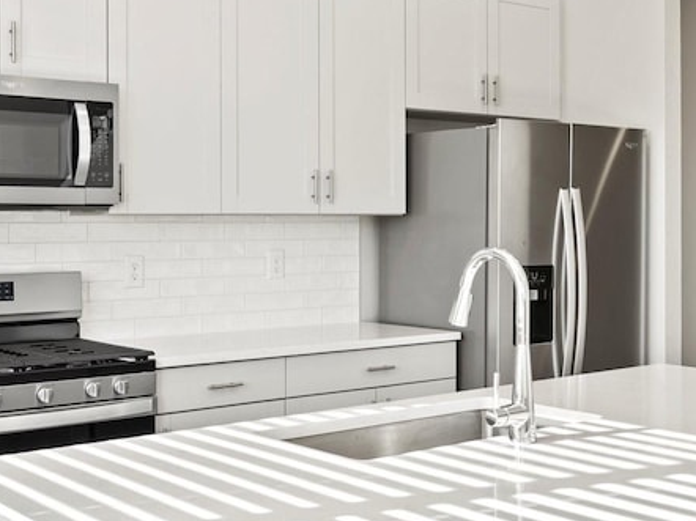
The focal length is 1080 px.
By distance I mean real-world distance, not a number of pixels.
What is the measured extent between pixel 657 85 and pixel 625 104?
0.59 ft

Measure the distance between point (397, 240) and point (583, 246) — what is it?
2.57ft

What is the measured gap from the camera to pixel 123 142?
361 cm

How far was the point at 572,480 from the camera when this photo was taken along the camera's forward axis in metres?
1.79

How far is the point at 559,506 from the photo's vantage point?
1.63 m

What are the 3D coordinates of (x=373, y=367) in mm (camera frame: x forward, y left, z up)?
(3964, -95, -389)

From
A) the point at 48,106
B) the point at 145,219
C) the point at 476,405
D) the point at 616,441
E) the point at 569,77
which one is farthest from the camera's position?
the point at 569,77

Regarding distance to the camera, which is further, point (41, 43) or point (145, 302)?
point (145, 302)

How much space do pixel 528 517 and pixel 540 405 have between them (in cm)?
93

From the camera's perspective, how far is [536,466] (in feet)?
6.20

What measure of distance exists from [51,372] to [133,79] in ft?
3.45

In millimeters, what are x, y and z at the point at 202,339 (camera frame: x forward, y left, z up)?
(3941, 524, -283)

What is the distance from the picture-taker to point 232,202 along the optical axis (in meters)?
3.86

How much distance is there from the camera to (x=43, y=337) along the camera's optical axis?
3.73 metres

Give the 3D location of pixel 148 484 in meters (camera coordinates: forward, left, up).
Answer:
(1.78, 0.32, -0.36)

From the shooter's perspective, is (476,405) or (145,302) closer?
(476,405)

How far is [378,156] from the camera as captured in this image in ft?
14.0

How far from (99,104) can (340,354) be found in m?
1.20

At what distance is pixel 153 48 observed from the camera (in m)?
3.66

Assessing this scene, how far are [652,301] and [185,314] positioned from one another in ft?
6.46

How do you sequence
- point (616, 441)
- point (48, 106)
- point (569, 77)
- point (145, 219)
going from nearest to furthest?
point (616, 441)
point (48, 106)
point (145, 219)
point (569, 77)

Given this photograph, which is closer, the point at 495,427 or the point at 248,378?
the point at 495,427

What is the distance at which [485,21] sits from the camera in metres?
4.58
